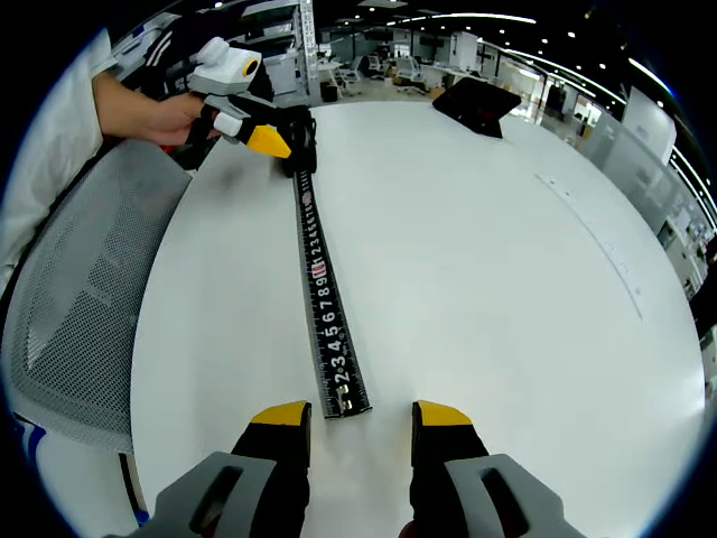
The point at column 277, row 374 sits 0.138 metres from the camera.
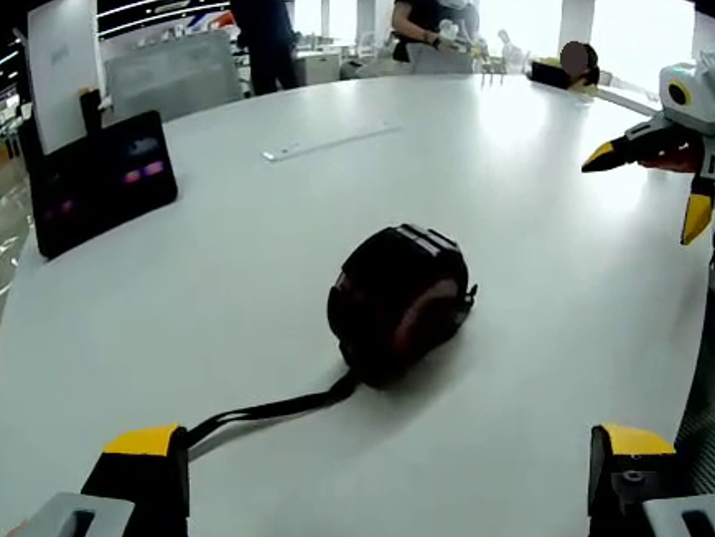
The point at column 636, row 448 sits 0.069 metres from the camera.
